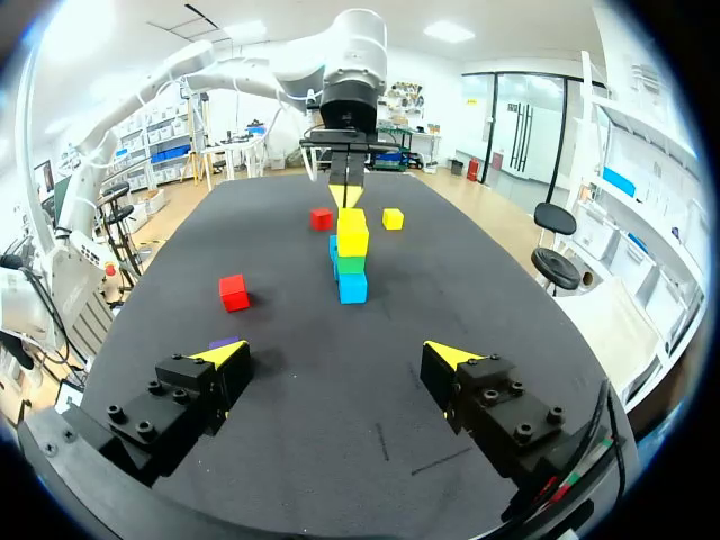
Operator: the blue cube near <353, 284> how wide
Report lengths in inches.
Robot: 1.3 inches.
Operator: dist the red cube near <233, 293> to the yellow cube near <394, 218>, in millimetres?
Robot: 307 millimetres.
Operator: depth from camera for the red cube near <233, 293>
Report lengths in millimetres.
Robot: 246 millimetres.
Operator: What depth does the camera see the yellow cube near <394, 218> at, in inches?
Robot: 17.0 inches.
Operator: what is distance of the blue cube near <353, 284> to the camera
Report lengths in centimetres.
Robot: 27.0 centimetres.
